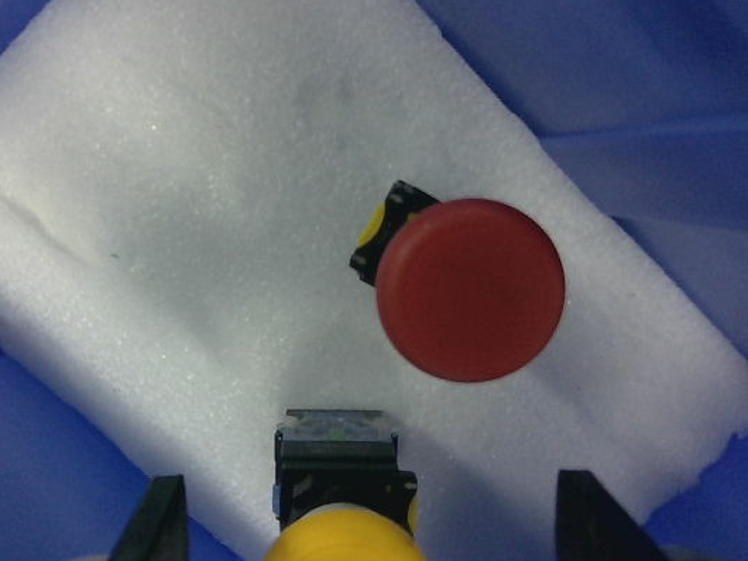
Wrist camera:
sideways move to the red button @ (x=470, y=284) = right 18 mm
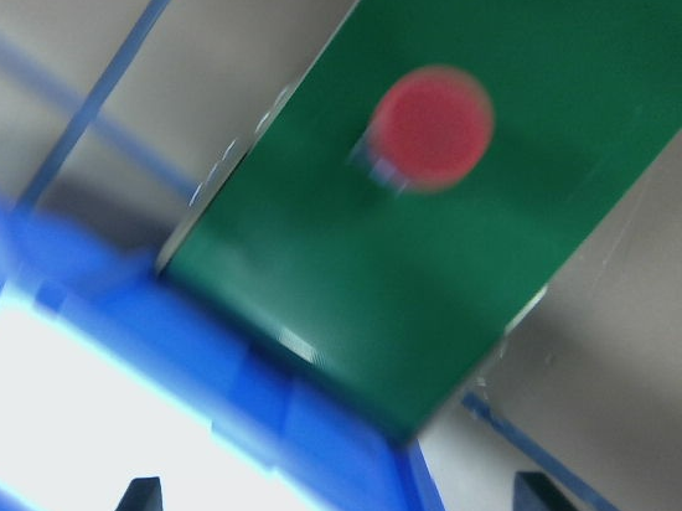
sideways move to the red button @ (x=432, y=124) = right 38 mm
